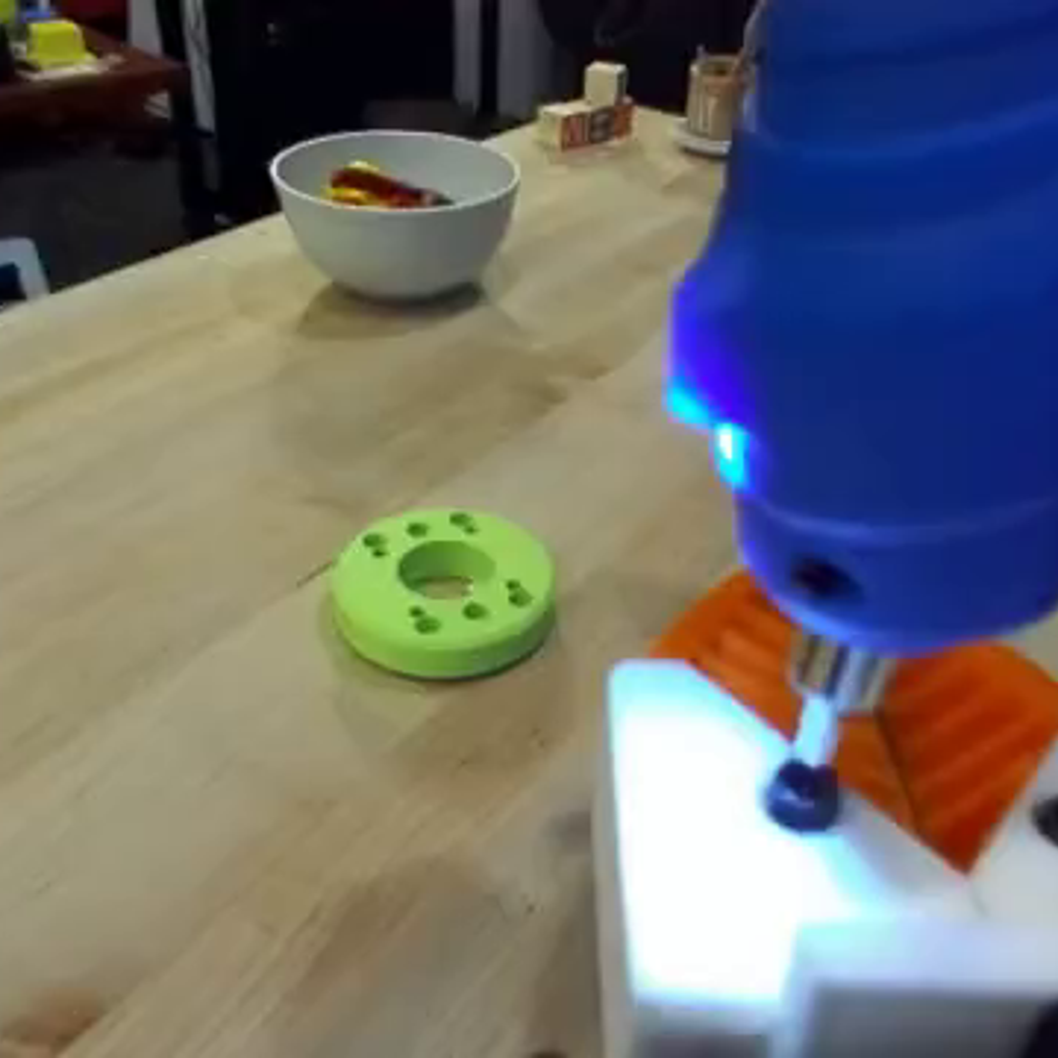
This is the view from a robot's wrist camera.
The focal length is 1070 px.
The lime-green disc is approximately 8.5 cm in width.
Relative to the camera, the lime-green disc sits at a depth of 44.2 cm.
